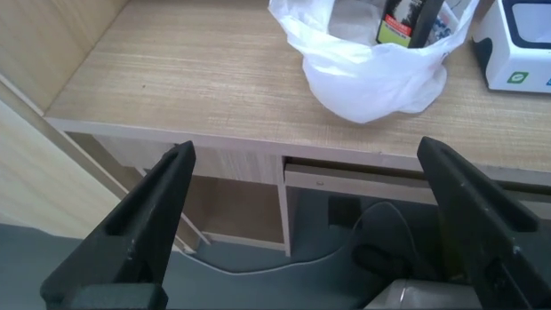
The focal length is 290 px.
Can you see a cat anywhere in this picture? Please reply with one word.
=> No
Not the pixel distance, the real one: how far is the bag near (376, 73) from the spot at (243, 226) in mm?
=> 647
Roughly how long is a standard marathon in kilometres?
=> A standard marathon is about 42.2 kilometres long.
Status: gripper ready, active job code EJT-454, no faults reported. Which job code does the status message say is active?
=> The active job code is EJT-454.
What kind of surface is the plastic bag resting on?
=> It is resting on a light wood-grain desktop.
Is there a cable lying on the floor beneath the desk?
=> Yes, there is.
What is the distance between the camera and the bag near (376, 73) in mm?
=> 270
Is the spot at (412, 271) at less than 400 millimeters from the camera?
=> No.
